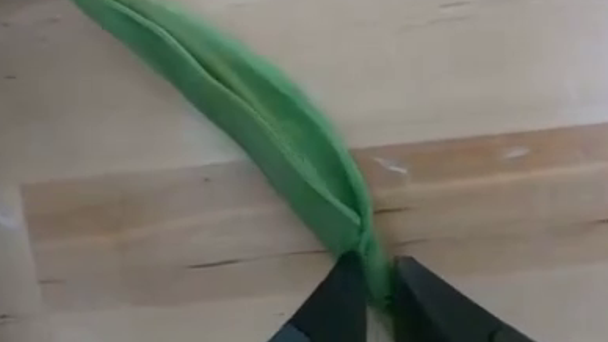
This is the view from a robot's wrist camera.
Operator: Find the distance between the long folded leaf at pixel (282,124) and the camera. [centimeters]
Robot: I'd say 12.5 centimeters.
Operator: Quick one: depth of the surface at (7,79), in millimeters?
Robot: It's roughly 141 millimeters from the lens.
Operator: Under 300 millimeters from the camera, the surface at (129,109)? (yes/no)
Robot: Yes.
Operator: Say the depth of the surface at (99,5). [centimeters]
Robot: It's roughly 12.4 centimeters from the lens.
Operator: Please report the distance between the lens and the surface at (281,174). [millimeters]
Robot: I'd say 123 millimeters.
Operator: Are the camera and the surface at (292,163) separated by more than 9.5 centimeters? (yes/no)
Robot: Yes.
